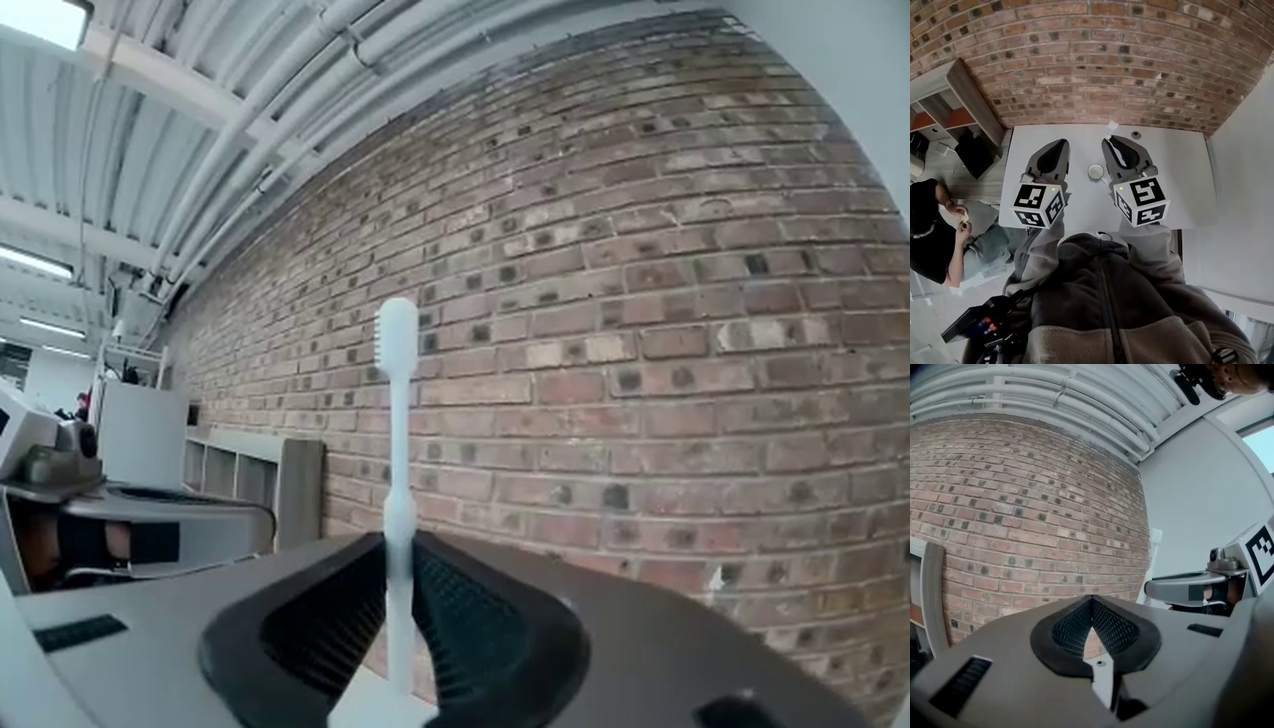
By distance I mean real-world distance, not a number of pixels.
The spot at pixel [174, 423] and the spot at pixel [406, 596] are 185.5 centimeters apart.
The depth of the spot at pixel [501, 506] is 49.9 centimeters.
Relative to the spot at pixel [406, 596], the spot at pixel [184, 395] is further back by 114.9 centimeters.
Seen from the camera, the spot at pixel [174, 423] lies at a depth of 117.0 centimeters.
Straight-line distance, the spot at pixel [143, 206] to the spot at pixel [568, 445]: 307.7 centimeters.
